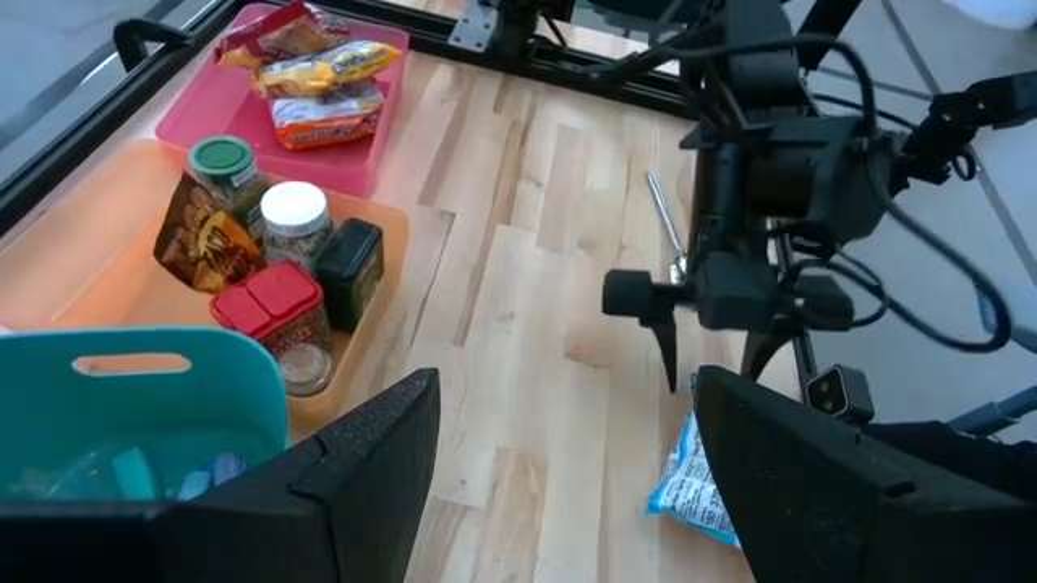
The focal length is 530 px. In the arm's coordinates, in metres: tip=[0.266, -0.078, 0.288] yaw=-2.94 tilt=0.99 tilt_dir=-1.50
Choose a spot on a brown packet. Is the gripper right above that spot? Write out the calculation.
Brown packet: pixel (206, 251)
Where the gripper would land: below the picture
Offset right in the picture ≈ -0.201 m
Offset up in the picture ≈ 0.199 m
Picture right, in the arm's axes = (cos(yaw), sin(yaw)) = (cos(-2.94), sin(-2.94)) = (-0.980, -0.200)
Picture up, in the arm's axes = (-sin(yaw), cos(yaw)) = (0.200, -0.980)
Move = offset right × picture right + offset up × picture up = -0.201 × (-0.980, -0.200) + 0.199 × (0.200, -0.980) = (0.237, -0.155) m
Target = tip + move = (0.266, -0.078) + (0.237, -0.155) = (0.503, -0.233) m
Distance to move = √(0.237² + (-0.155)²) = 0.283 m
Lined up (within 0.02 m)? 0.283 ≥ 0.02, so no
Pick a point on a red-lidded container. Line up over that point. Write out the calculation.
Red-lidded container: pixel (268, 308)
Where the gripper would land: below the picture
Offset right in the picture ≈ -0.146 m
Offset up in the picture ≈ 0.154 m
Picture right, in the arm's axes = (cos(yaw), sin(yaw)) = (cos(-2.94), sin(-2.94)) = (-0.980, -0.200)
Picture up, in the arm's axes = (-sin(yaw), cos(yaw)) = (0.200, -0.980)
Move = offset right × picture right + offset up × picture up = -0.146 × (-0.980, -0.200) + 0.154 × (0.200, -0.980) = (0.174, -0.122) m
Target = tip + move = (0.266, -0.078) + (0.174, -0.122) = (0.440, -0.200) m
Distance to move = √(0.174² + (-0.122)²) = 0.213 m
Lined up already (within 0.02 m)? 0.213 ≥ 0.02, so no
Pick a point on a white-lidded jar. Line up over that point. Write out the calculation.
White-lidded jar: pixel (294, 204)
Where the gripper would land: below the picture
Offset right in the picture ≈ -0.143 m
Offset up in the picture ≈ 0.228 m
Picture right, in the arm's axes = (cos(yaw), sin(yaw)) = (cos(-2.94), sin(-2.94)) = (-0.980, -0.200)
Picture up, in the arm's axes = (-sin(yaw), cos(yaw)) = (0.200, -0.980)
Move = offset right × picture right + offset up × picture up = -0.143 × (-0.980, -0.200) + 0.228 × (0.200, -0.980) = (0.186, -0.195) m
Target = tip + move = (0.266, -0.078) + (0.186, -0.195) = (0.452, -0.273) m
Distance to move = √(0.186² + (-0.195)²) = 0.269 m
Lined up already (within 0.02 m)? 0.269 ≥ 0.02, so no
